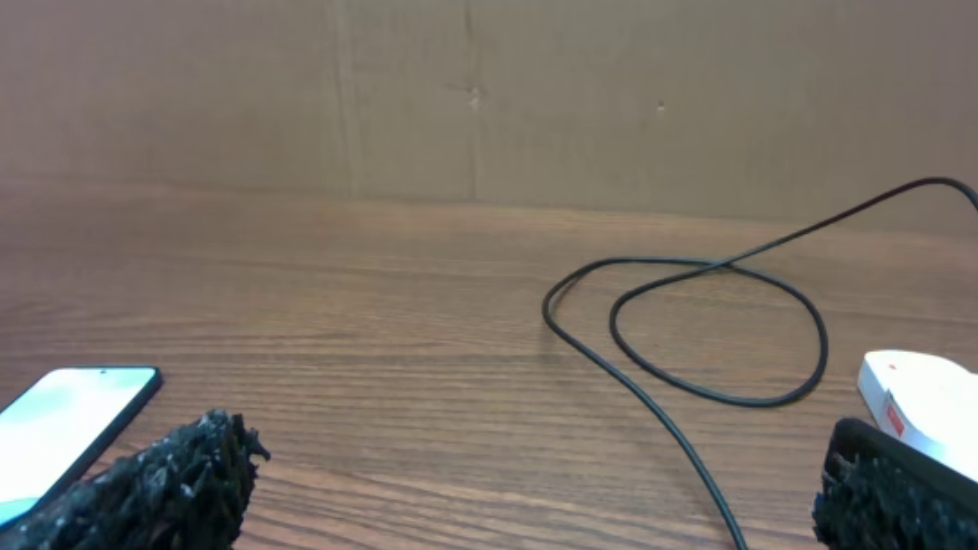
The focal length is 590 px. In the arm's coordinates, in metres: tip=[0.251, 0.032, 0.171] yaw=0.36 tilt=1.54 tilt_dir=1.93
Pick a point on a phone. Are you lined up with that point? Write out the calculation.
Phone: pixel (46, 439)
Spot straight below the gripper: below the image
Gap right in the image: about -0.282 m
Gap up in the image: about 0.169 m
Image right, in the arm's axes = (cos(yaw), sin(yaw)) = (cos(0.36), sin(0.36)) = (0.936, 0.352)
Image up, in the arm's axes = (-sin(yaw), cos(yaw)) = (-0.352, 0.936)
Move = gap right * image right + gap up * image up = -0.282 * (0.936, 0.352) + 0.169 * (-0.352, 0.936) = (-0.323, 0.059) m
Goal = tip + move = (0.251, 0.032) + (-0.323, 0.059) = (-0.072, 0.091) m
Length of the move = sqrt((-0.323)^2 + 0.059^2) = 0.328 m
Lined up (within 0.02 m)? 0.328 >= 0.02, so no
